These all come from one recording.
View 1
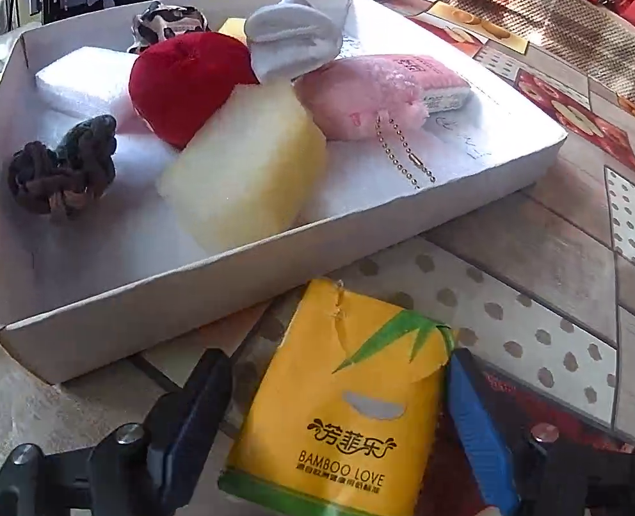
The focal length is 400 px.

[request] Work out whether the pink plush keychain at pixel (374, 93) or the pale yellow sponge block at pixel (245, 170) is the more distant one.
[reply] pink plush keychain
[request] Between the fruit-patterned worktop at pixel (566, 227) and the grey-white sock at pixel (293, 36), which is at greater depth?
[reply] fruit-patterned worktop
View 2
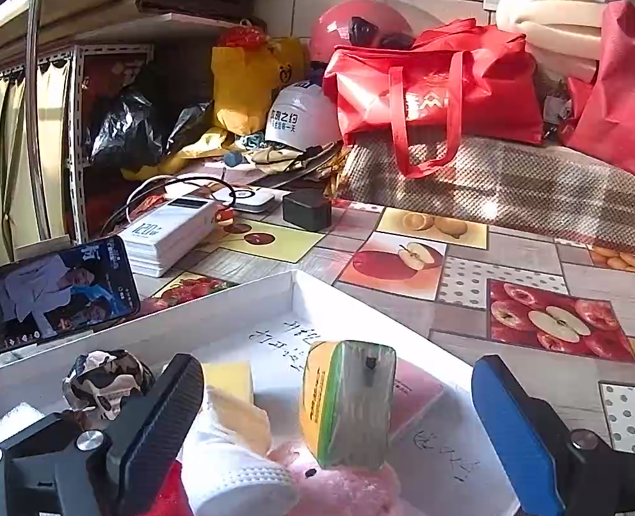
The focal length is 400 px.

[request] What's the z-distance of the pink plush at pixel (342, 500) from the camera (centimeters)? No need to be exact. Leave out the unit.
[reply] 14
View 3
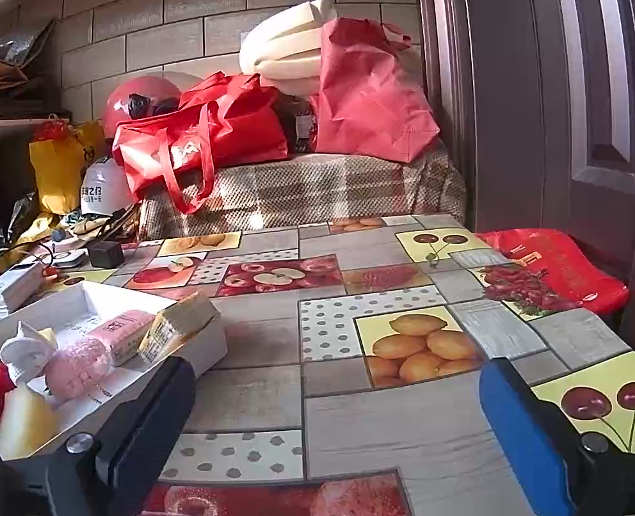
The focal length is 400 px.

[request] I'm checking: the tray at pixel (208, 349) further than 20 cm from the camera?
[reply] Yes
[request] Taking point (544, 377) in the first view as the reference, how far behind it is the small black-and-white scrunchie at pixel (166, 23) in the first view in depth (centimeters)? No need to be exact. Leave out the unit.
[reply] 7
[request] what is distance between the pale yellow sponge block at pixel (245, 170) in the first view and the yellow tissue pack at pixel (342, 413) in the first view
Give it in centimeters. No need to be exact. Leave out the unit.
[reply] 9
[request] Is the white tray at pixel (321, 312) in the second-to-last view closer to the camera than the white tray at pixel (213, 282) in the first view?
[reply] No
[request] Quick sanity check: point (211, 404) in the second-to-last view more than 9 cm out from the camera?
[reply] Yes
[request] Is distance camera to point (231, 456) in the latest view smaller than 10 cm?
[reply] No
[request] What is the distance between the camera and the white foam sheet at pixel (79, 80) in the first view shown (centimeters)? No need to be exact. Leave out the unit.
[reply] 19
